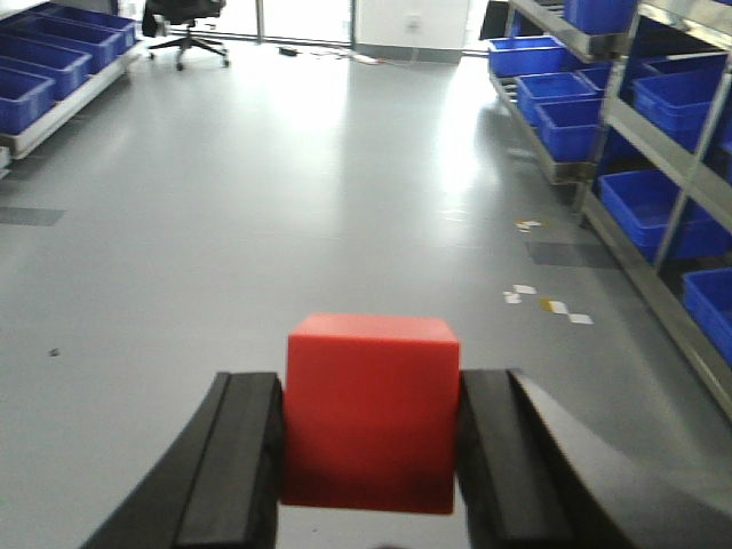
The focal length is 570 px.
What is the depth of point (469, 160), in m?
2.923
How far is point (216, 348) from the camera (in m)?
1.639
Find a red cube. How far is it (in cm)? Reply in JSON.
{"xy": [372, 394], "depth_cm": 10.5}
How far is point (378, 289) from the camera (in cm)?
192.8
